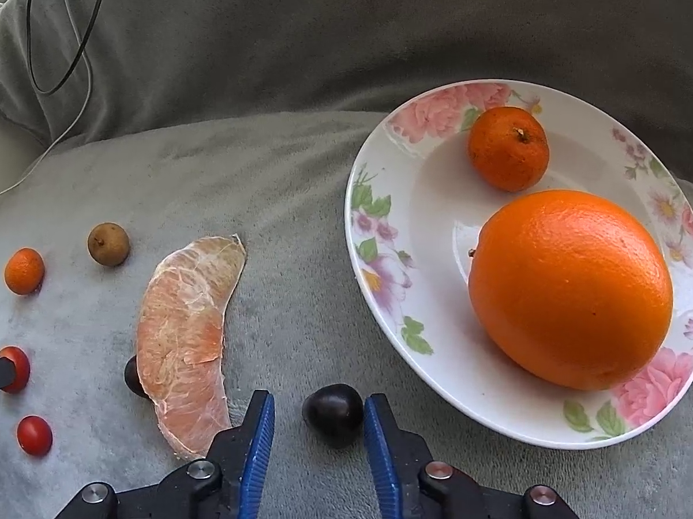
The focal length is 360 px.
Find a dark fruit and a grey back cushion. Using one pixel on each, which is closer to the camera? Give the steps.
Dark fruit: at (333, 410), depth ≈ 12.1 cm
Grey back cushion: at (212, 33), depth ≈ 18.3 cm
Compare the depths: 12.1 < 18.3
Answer: dark fruit
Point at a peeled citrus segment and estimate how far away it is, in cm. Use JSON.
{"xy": [189, 290], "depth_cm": 14.6}
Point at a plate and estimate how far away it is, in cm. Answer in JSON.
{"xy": [416, 202], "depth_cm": 14.7}
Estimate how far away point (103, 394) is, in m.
0.168
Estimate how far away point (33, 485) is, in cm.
15.5
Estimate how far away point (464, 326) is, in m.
0.124
